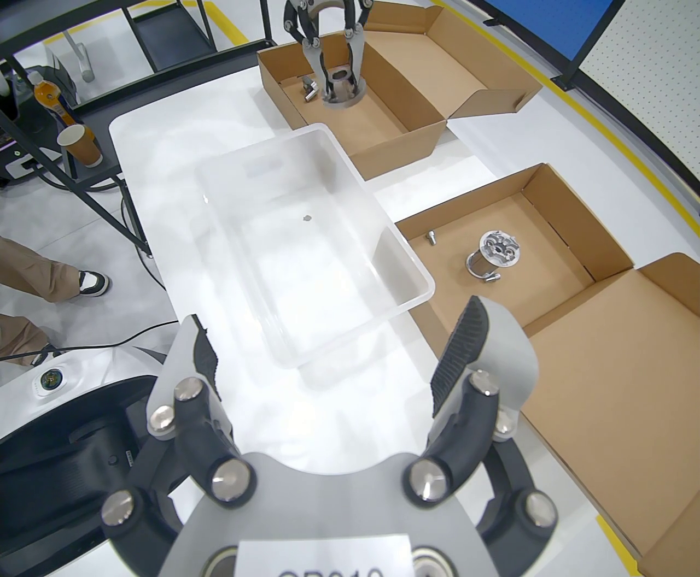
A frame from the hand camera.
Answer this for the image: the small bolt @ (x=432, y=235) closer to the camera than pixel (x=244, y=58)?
Yep
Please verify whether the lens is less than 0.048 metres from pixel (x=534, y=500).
Nope
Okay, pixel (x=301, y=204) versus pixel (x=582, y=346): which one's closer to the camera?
Pixel (x=582, y=346)
